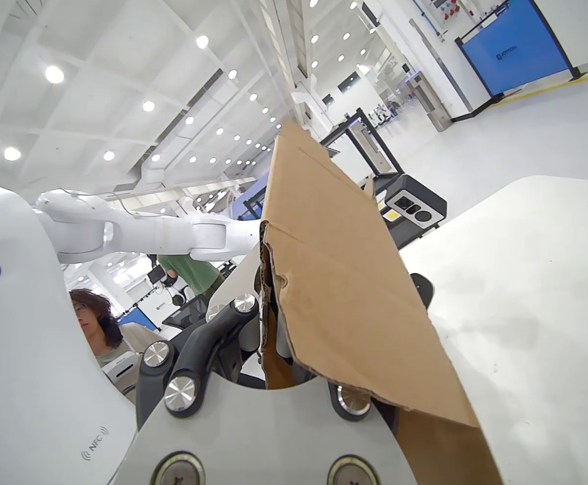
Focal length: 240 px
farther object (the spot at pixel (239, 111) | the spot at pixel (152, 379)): the spot at pixel (239, 111)
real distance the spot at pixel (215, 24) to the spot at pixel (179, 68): 84 cm
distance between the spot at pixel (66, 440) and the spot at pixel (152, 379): 31 cm
